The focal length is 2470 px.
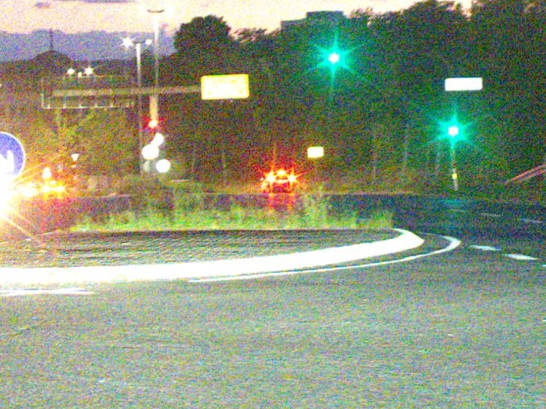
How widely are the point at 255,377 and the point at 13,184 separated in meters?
14.2

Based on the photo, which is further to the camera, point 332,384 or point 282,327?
point 282,327

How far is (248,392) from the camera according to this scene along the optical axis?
1563 centimetres

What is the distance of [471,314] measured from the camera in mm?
21942

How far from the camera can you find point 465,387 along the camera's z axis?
15.9 m

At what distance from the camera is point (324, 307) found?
75.0ft

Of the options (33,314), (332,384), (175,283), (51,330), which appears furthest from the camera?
(175,283)

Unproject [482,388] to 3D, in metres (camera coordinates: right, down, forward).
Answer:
(1.32, 1.16, 15.83)

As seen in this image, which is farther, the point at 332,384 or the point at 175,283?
the point at 175,283

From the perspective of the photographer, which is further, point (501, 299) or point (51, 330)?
point (501, 299)

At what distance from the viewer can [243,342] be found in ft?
63.3

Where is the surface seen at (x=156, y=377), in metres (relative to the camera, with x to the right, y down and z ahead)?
(-0.78, 1.15, 16.53)

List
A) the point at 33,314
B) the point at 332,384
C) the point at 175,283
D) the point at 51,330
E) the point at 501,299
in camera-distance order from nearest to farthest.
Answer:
the point at 332,384 < the point at 51,330 < the point at 33,314 < the point at 501,299 < the point at 175,283

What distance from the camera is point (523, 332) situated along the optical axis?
20.3 metres

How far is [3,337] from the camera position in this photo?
19.7 meters

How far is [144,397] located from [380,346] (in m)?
3.98

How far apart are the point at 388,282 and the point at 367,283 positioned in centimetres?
46

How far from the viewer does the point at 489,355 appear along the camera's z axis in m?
18.1

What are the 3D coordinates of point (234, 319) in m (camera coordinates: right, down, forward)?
(-0.33, 1.00, 21.59)

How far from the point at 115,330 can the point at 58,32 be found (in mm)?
8312

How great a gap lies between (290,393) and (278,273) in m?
12.5

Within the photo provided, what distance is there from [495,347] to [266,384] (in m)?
3.14

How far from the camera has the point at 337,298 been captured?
78.2ft
